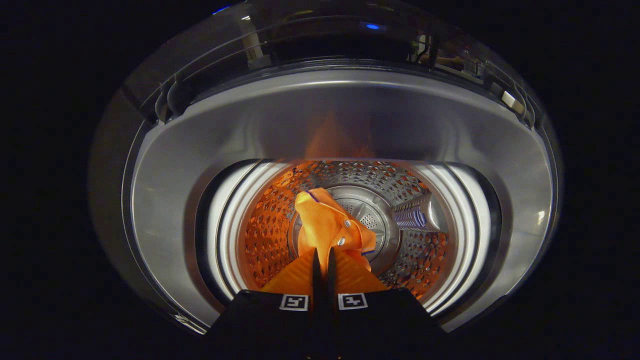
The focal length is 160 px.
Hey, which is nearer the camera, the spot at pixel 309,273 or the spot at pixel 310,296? The spot at pixel 310,296
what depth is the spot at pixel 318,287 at About 7.8 cm
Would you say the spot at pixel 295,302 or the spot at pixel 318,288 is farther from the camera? The spot at pixel 318,288
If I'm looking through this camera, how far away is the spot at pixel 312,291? About 7.3 cm
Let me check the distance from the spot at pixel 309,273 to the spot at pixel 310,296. About 3.0 cm
